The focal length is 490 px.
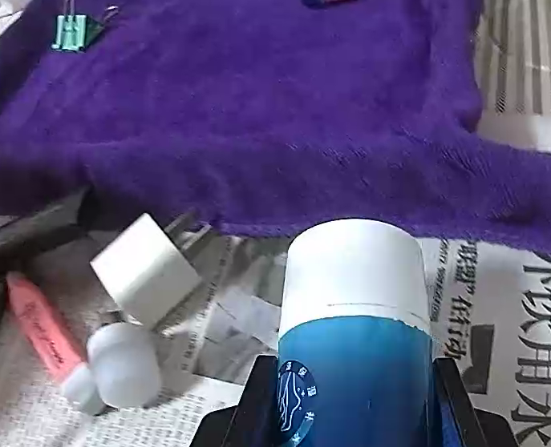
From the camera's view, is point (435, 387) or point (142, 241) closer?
point (435, 387)

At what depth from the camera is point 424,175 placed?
14.0cm

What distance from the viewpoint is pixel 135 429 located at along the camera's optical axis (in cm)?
15.6

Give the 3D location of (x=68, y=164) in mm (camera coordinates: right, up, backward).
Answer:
(-87, 25, -192)

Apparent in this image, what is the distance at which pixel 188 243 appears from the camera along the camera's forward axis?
18.6 centimetres

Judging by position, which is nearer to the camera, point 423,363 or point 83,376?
point 423,363

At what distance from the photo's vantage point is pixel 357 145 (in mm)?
145

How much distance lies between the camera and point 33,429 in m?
0.168

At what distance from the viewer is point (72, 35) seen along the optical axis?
0.320 meters

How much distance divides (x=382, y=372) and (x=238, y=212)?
102 millimetres

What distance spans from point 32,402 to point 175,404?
0.070 metres

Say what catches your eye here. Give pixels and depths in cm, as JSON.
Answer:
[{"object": "blue-and-white bottle", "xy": [354, 382], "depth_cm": 8.8}]

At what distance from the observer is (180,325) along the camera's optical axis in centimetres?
17.6

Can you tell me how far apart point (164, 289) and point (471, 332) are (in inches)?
4.08

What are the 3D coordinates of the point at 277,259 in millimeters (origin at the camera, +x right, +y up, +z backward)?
(1, -13, -179)

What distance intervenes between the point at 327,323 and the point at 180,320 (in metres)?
0.093

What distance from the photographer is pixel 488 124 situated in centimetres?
18.1

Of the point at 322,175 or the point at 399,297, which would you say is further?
the point at 322,175
